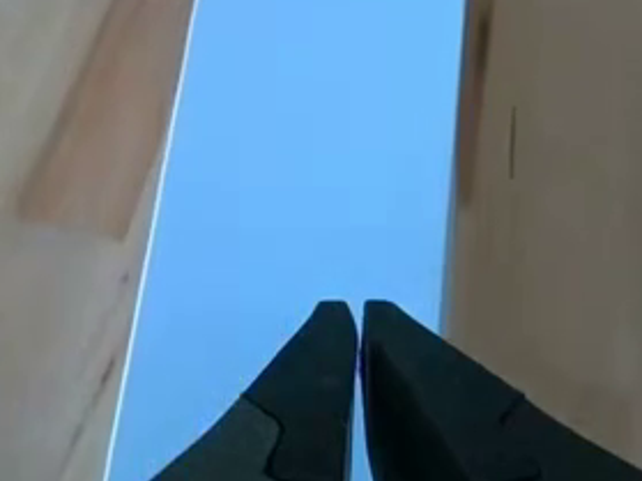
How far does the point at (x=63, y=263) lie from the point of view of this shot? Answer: Roughly 7.2 inches.
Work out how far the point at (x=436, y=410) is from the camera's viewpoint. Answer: Roughly 2.9 inches.
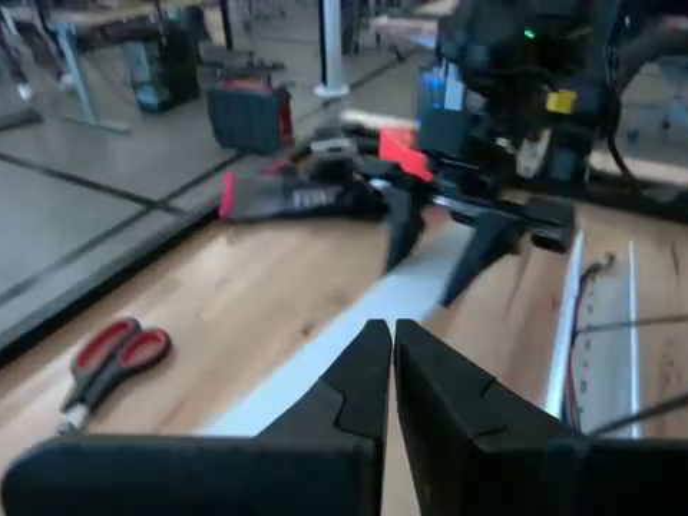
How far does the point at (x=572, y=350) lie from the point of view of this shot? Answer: Roughly 15.9 inches.
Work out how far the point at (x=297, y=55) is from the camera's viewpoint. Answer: Roughly 196.6 inches.
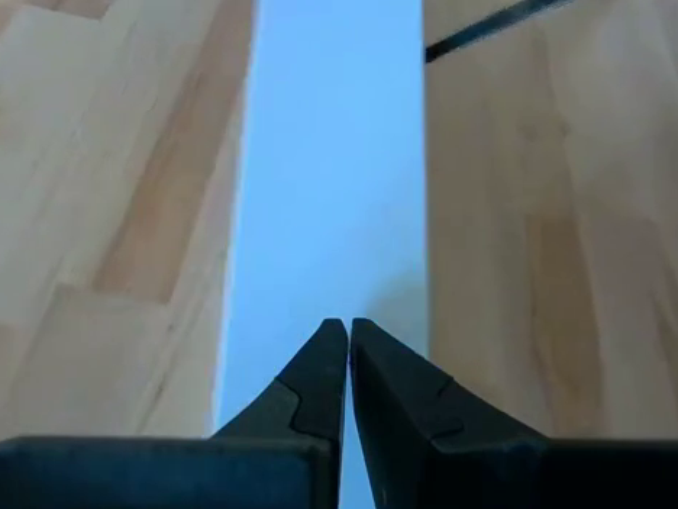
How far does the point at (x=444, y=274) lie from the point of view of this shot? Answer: Roughly 8.3 inches.
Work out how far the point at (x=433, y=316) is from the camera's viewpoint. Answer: Roughly 7.8 inches.
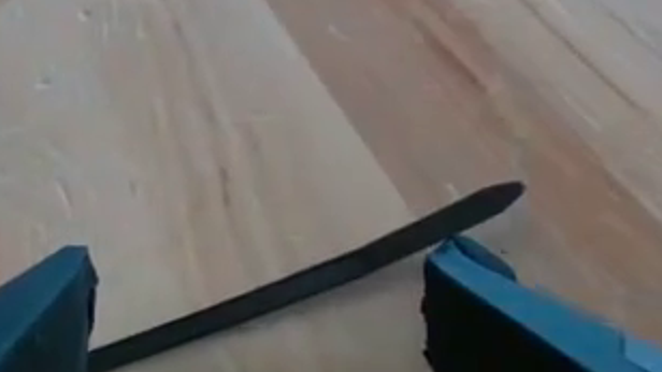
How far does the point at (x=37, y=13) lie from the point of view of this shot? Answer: Roughly 6.6 inches.
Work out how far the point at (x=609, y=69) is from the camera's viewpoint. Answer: Roughly 4.9 inches.
